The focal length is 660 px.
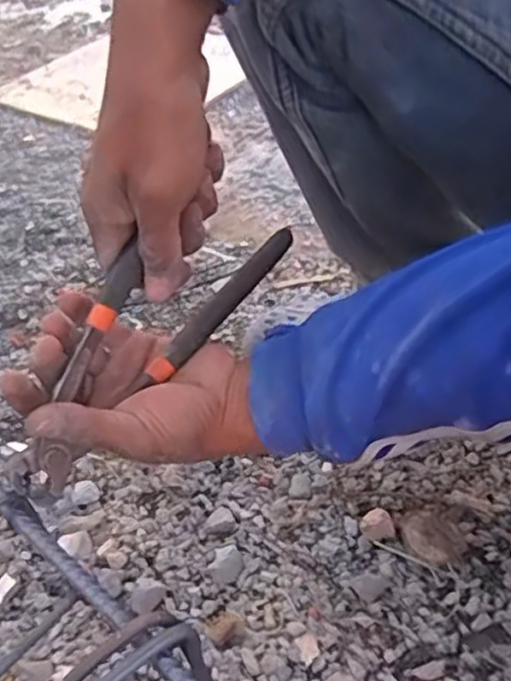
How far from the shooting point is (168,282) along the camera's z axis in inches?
14.06

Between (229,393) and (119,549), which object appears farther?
(119,549)

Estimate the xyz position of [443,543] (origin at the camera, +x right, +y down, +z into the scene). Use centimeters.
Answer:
(15.3, 16.7, 53.2)

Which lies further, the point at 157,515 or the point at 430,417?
the point at 157,515

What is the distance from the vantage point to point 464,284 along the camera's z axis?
30.7 centimetres

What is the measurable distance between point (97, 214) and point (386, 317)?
0.15 metres

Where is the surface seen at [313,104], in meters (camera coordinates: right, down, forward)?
(0.034, -0.139, 0.439)

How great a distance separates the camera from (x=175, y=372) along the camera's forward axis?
38.6 cm

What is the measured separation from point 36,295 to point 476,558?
587 millimetres

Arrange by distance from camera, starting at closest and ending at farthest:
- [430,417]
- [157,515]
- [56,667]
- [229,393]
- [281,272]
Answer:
[430,417] < [229,393] < [56,667] < [157,515] < [281,272]

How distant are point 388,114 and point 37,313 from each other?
0.52 metres

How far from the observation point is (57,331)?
0.35 m

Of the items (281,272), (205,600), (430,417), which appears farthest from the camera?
(281,272)

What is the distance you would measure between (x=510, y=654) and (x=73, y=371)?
0.37m

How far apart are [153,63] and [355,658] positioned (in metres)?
0.40

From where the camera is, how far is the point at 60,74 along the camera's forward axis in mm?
1328

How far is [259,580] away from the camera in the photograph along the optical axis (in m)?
0.51

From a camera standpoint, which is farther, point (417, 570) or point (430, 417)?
point (417, 570)

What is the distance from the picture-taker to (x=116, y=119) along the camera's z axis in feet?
1.09

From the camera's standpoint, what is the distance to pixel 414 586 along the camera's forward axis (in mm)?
503

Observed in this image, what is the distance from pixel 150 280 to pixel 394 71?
0.579ft

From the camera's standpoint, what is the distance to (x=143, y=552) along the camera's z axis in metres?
0.54

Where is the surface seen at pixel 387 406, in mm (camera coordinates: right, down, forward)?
(65, 34, 331)
